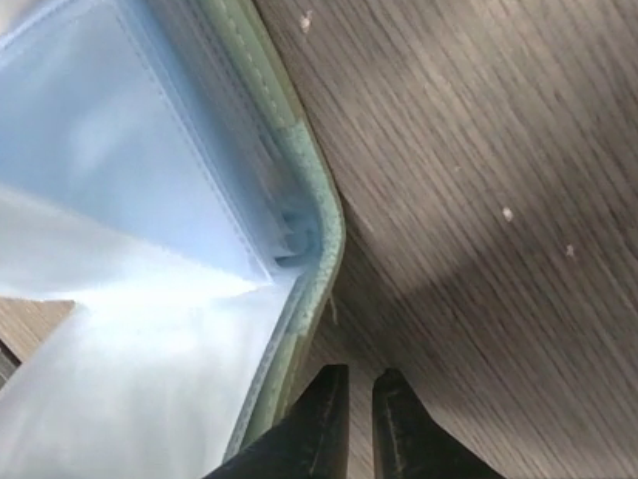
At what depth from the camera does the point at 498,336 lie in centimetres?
12.4

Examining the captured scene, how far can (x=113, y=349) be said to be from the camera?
0.468 ft

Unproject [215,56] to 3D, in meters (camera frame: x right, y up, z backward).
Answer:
(-0.017, 0.031, -0.117)

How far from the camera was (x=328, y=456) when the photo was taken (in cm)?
10.5

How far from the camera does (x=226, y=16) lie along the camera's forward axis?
0.12 m

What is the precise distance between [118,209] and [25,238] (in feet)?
0.08

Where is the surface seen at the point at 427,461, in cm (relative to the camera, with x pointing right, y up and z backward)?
(1.5, -3.0, -8.7)

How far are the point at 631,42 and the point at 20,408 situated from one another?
0.450ft

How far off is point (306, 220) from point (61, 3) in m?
0.06

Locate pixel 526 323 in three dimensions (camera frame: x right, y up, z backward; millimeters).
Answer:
(38, -15, -119)

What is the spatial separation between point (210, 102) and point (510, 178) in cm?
5.3

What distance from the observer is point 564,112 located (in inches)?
3.71

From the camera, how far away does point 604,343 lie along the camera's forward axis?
11.1 centimetres

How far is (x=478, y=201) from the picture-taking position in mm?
111

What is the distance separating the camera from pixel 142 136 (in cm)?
12.3

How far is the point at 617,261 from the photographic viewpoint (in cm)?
10.2

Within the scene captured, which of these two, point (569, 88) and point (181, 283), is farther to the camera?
point (181, 283)

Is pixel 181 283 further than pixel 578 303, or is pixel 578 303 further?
pixel 181 283

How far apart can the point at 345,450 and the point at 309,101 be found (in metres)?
0.07

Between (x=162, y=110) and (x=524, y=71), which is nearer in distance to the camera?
(x=524, y=71)

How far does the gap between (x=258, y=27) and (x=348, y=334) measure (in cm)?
6.8
